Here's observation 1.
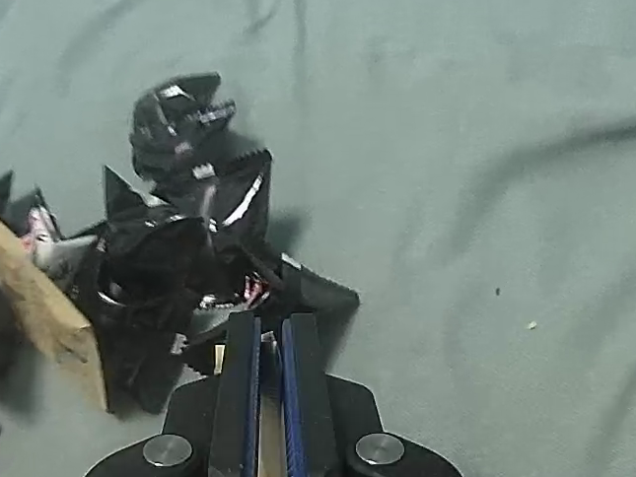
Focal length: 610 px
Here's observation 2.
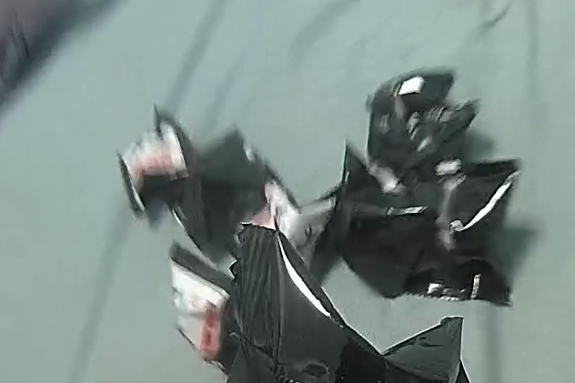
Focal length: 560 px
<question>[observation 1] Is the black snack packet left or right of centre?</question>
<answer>left</answer>
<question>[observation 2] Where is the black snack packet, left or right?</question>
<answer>right</answer>
